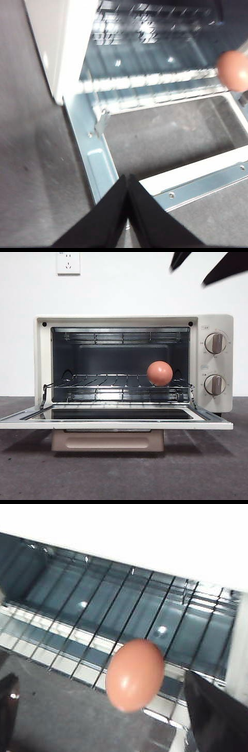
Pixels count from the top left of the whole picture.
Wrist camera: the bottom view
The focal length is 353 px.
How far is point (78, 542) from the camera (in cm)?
22.4
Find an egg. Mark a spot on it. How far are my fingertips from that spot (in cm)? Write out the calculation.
Where the fingertips would meet: at (104, 683), depth ≈ 12.3 cm
Egg: at (134, 674), depth ≈ 25.5 cm
Ahead = object depth - fingertip depth = 25.5 - 12.3 = 13.2 cm
Right of the fingertips ≈ 2.3 cm
Down from the fingertips ≈ 2.5 cm
Total distance = sqrt(ahead^2 + right^2 + down^2) = sqrt(13.2^2 + 2.3^2 + 2.5^2) = 13.6 cm
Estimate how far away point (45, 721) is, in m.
0.373
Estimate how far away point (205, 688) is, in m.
0.105
